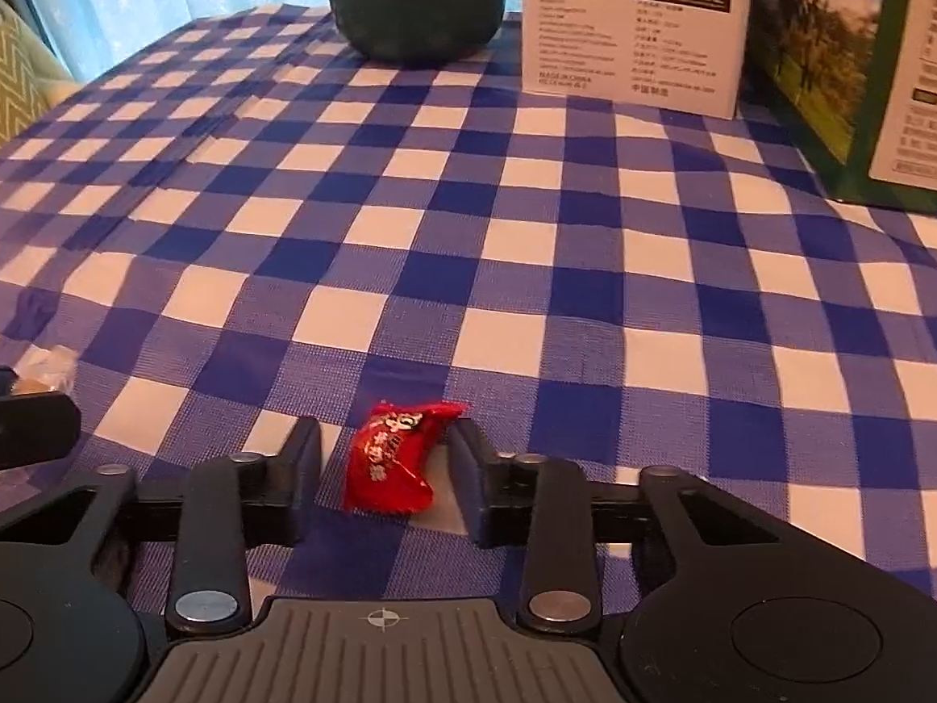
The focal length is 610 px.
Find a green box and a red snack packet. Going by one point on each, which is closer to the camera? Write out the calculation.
Green box: at (847, 47), depth ≈ 20.6 cm
Red snack packet: at (390, 448), depth ≈ 15.4 cm
Compare the depths: 15.4 < 20.6
Closer: red snack packet
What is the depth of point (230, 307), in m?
0.22
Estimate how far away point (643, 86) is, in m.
0.31
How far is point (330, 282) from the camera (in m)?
0.23
